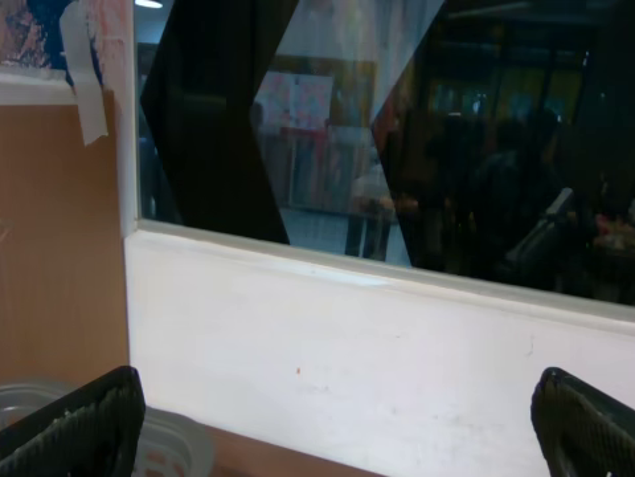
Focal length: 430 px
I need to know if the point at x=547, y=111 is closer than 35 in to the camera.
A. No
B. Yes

B

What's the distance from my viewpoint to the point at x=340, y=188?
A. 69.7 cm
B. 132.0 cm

A

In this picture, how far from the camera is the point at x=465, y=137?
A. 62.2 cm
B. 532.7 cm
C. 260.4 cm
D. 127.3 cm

A

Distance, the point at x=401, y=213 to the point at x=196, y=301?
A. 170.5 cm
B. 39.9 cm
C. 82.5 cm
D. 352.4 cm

B

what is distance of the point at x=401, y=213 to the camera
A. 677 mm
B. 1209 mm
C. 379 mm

A

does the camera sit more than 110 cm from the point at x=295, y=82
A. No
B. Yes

A

